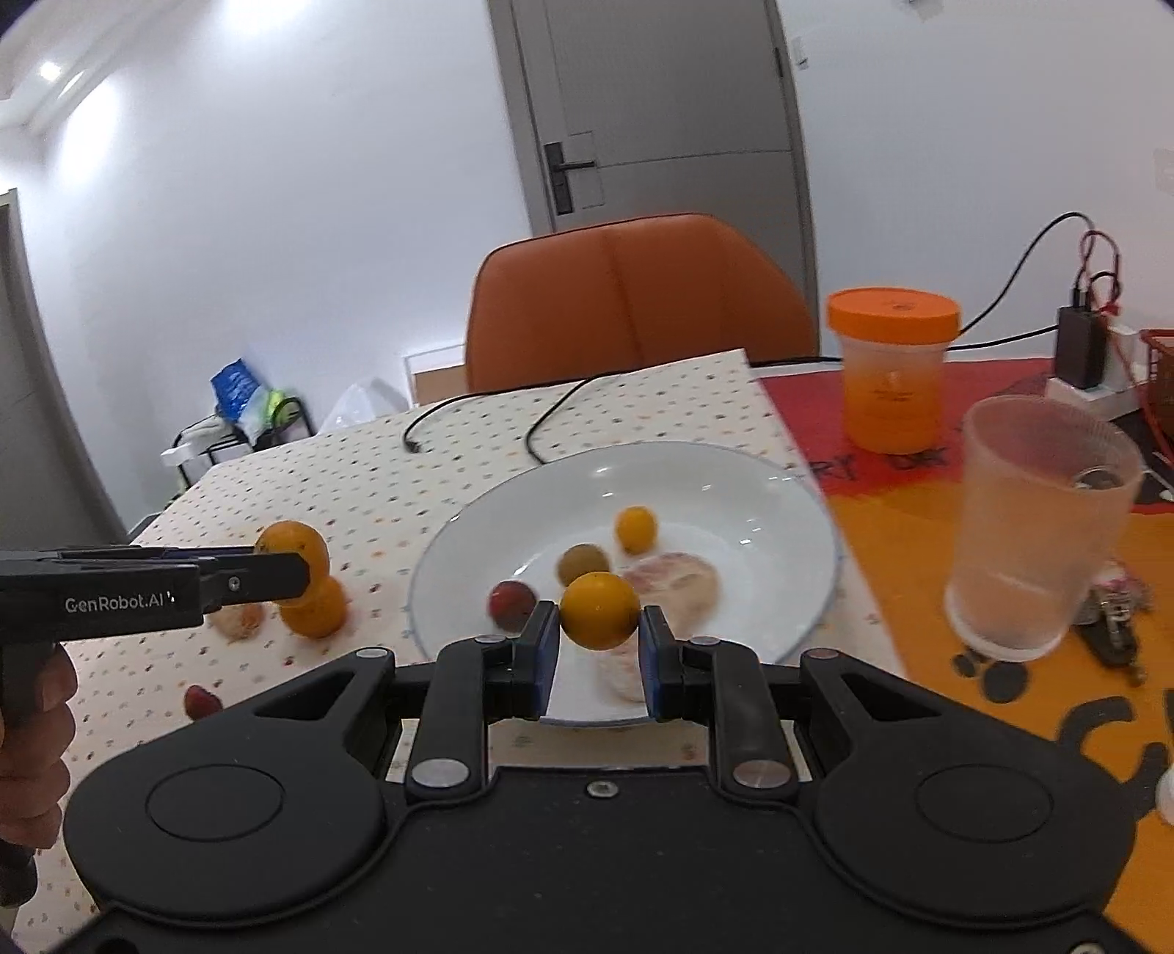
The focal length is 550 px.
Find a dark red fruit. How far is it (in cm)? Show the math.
Location: (511, 601)
Edges: (498, 625), (522, 582)
Size in the image = sqrt((522 - 498)^2 + (625 - 582)^2) = 49 px
True size: about 2.4 cm
Depth = focal length * true size / size in the image = 550 * 2.4 / 49 = 26.9 cm
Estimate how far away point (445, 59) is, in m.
1.296
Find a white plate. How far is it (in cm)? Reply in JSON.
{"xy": [727, 508], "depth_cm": 30.6}
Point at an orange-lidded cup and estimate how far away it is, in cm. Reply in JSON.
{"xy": [894, 332], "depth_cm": 31.2}
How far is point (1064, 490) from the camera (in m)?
0.143
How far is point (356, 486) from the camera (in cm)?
46.3
